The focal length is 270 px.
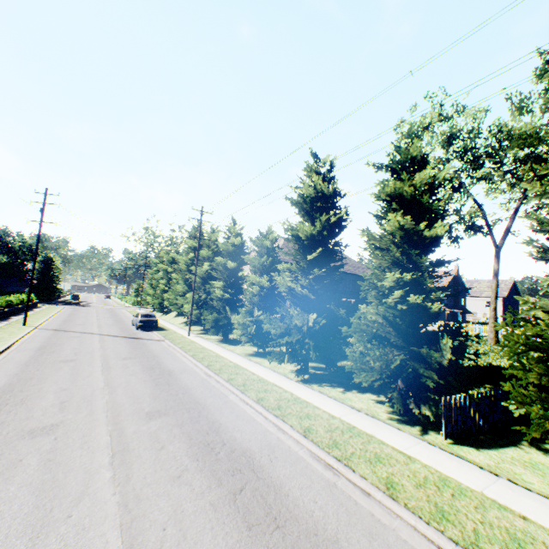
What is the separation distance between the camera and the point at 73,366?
12.8 metres

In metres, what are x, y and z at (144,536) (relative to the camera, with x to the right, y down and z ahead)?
(-2.00, 4.03, 4.22)

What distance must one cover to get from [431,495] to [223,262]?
20.0 meters

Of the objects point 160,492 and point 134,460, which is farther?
point 134,460

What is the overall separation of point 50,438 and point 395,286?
11.3m

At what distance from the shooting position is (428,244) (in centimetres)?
1002

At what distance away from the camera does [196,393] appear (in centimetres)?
1062

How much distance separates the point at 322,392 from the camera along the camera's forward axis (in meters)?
11.6

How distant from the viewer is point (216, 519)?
4656mm

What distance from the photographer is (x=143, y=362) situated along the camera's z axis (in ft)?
47.9

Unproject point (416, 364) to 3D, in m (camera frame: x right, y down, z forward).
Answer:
(4.84, 3.05, 9.35)

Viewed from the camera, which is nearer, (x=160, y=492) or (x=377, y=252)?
(x=160, y=492)

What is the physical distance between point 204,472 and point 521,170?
33095mm

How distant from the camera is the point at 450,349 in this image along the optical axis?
29.3 feet

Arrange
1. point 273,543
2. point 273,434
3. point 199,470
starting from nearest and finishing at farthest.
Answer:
1. point 273,543
2. point 199,470
3. point 273,434

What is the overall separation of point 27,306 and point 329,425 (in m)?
27.1

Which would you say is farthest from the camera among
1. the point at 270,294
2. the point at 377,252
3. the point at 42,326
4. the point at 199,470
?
the point at 42,326

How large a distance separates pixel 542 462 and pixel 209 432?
9.03 m

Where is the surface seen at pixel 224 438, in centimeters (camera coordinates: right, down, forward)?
(-135, 440, 736)

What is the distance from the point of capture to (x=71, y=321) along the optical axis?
2925cm

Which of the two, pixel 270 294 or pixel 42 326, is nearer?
pixel 270 294

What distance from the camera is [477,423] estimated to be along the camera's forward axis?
8.59 m

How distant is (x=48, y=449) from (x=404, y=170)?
13.7 metres
